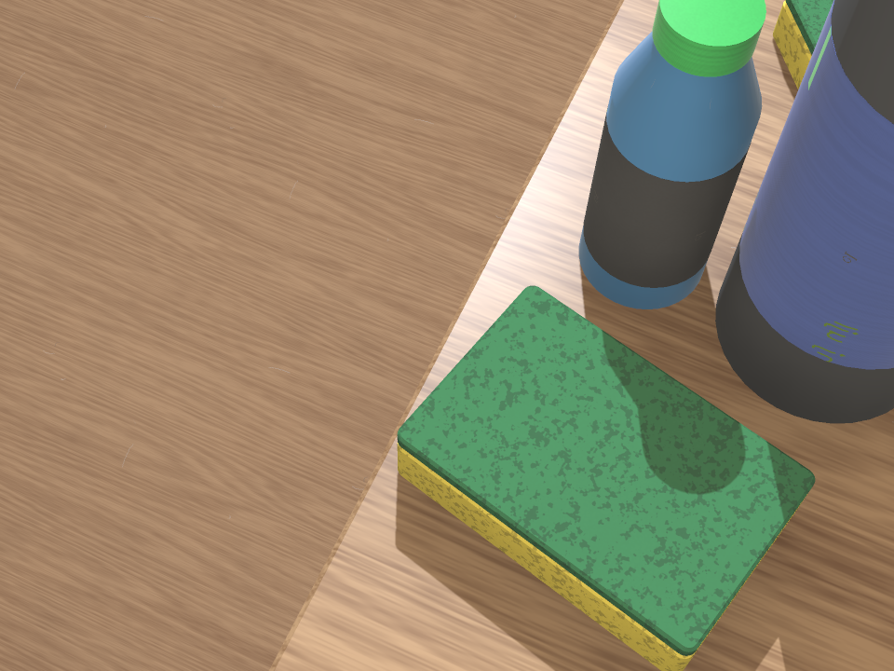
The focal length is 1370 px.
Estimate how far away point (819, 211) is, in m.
0.385
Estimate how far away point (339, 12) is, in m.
1.757
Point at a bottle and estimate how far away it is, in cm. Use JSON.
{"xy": [671, 151], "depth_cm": 40.8}
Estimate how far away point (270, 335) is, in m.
1.524
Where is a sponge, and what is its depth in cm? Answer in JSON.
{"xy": [602, 476], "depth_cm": 42.3}
